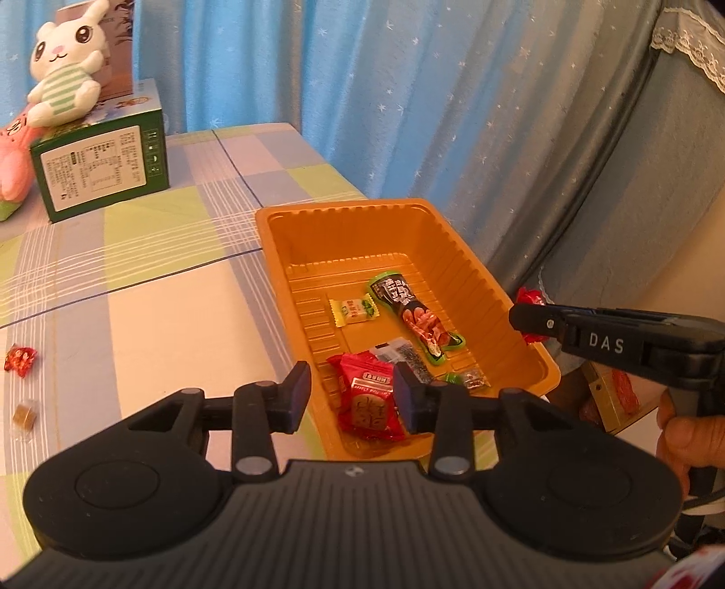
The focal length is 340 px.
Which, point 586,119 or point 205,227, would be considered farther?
point 586,119

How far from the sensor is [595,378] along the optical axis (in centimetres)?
104.4

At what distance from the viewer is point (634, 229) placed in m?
0.744

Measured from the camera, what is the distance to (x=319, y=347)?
0.312m

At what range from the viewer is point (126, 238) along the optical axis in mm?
354

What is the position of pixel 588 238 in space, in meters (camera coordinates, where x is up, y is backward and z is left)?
(0.155, -0.888, -0.753)

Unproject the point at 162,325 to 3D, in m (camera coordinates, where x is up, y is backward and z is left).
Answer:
(-0.038, -0.291, 0.184)

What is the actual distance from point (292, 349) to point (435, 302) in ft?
0.667

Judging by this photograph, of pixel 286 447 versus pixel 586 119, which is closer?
pixel 286 447

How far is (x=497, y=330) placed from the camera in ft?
1.021

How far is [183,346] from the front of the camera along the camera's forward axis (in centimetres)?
28.2

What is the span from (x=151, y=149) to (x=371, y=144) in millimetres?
565

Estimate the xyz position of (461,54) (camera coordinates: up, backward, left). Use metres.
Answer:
(0.590, -0.681, -0.276)

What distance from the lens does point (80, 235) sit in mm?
337

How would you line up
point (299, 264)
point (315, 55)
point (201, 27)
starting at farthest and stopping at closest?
1. point (315, 55)
2. point (201, 27)
3. point (299, 264)

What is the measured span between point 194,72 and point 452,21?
60.8cm

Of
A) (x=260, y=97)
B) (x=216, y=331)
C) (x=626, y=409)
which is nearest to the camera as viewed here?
(x=216, y=331)

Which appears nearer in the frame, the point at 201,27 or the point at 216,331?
the point at 216,331

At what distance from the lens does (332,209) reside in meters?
0.359

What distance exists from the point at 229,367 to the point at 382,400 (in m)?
0.142

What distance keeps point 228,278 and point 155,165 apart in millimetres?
222

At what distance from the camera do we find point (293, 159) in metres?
0.556

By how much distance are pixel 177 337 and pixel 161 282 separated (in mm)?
76
